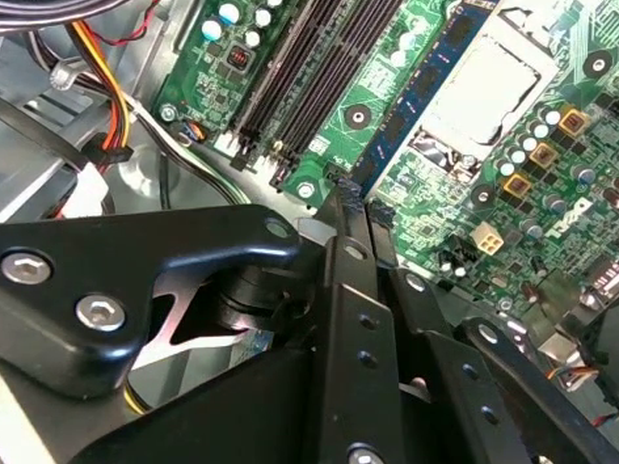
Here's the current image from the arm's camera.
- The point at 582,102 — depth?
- 23.3 centimeters
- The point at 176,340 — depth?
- 10.1 centimeters
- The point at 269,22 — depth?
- 20.6 centimeters
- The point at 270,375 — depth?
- 7.9 centimeters
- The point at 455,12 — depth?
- 21.5 centimeters
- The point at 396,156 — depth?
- 22.7 centimeters
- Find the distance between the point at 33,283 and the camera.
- 7.1 centimeters
